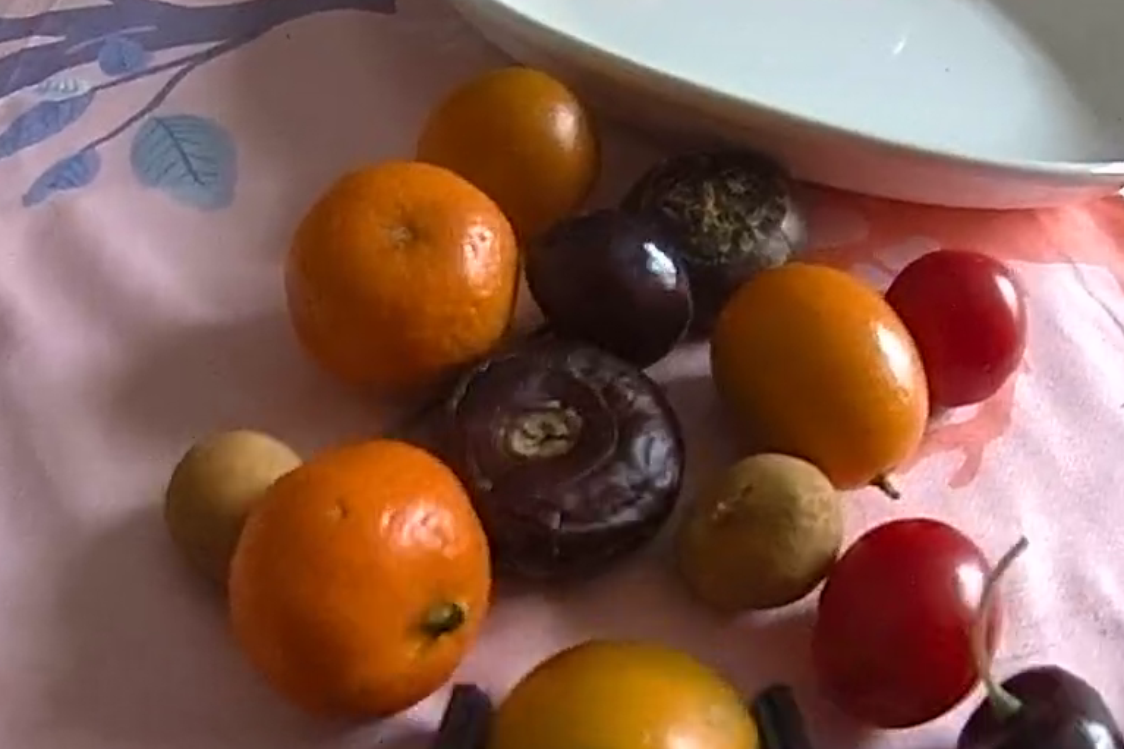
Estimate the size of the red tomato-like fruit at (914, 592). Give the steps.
Actual size ≈ 3.2 cm
Endpoints: (883, 729), (931, 518)
Apparent size = sqrt((931 - 883)^2 + (729 - 518)^2) = 216 px
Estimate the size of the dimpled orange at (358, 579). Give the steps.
Actual size ≈ 3.4 cm
Endpoints: (296, 467), (424, 698)
Apparent size = sqrt((424 - 296)^2 + (698 - 467)^2) = 264 px
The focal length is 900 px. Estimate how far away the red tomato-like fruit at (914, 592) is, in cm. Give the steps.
Distance from the camera = focal length * actual size / apparent size = 900 * 3.2 / 216 = 13.3 cm
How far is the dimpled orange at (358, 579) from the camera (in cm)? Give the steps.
Distance from the camera = focal length * actual size / apparent size = 900 * 3.4 / 264 = 11.6 cm
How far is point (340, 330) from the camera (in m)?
0.137
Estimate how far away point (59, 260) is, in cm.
16.8
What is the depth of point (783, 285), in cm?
14.7
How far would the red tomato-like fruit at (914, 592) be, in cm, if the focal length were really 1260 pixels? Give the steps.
Distance from the camera = focal length * actual size / apparent size = 1260 * 3.2 / 216 = 18.7 cm
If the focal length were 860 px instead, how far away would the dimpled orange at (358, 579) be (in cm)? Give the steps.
Distance from the camera = focal length * actual size / apparent size = 860 * 3.4 / 264 = 11.1 cm
